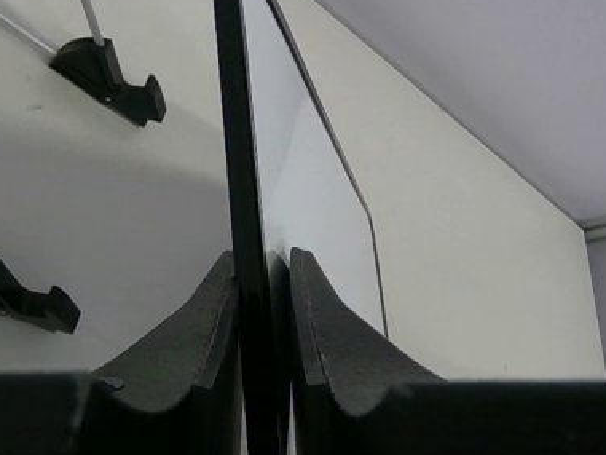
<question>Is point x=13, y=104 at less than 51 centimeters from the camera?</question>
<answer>Yes</answer>
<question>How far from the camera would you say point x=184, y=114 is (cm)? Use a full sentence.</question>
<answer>Point x=184, y=114 sits 44.0 centimeters from the camera.</answer>
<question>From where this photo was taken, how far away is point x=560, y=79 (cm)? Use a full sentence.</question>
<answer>Relative to the camera, point x=560, y=79 sits at a depth of 72.1 centimeters.</answer>
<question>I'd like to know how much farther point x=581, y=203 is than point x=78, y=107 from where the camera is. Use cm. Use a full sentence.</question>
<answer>Compared with point x=78, y=107, point x=581, y=203 is farther from the lens by 60.3 centimeters.</answer>
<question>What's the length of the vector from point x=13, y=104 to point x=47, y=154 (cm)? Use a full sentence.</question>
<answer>Point x=47, y=154 lies at a distance from point x=13, y=104 of about 3.3 centimeters.</answer>
